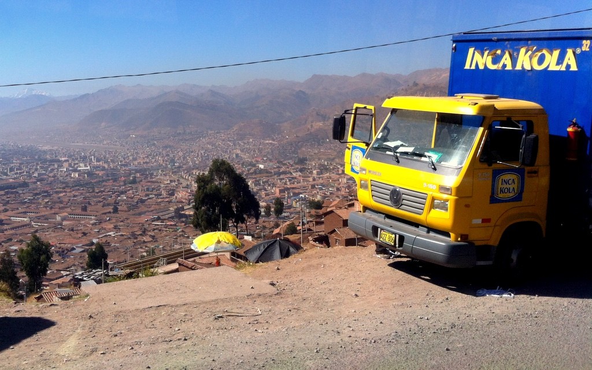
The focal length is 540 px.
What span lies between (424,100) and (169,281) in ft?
13.8

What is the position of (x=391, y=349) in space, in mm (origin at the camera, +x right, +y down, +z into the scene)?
(832, 1438, 4762)

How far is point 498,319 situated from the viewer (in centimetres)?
559

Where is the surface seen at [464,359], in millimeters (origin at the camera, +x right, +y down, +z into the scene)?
(1408, 1457, 4551)

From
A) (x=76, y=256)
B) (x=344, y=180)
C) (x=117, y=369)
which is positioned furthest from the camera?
(x=344, y=180)

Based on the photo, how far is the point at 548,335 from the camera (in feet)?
16.8

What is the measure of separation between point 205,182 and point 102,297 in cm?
2048

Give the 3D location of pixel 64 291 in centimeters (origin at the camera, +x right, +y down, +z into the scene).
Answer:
(-384, 177, 902)

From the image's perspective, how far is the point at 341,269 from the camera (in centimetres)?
794

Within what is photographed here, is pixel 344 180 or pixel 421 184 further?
pixel 344 180

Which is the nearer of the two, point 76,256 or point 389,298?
point 389,298

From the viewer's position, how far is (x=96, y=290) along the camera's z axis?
7145 mm

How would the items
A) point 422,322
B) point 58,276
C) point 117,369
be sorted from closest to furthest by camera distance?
point 117,369 < point 422,322 < point 58,276

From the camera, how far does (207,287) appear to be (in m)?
7.14

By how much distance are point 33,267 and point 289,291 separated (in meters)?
17.4

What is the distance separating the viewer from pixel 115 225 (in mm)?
37125

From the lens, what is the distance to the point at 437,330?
527 centimetres

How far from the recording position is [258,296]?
6672mm

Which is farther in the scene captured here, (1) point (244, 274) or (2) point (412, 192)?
(1) point (244, 274)

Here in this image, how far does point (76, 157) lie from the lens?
72062mm

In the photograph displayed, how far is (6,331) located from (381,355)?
12.2ft

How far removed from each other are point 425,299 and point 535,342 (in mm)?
1648

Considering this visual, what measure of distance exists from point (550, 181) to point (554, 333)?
242cm
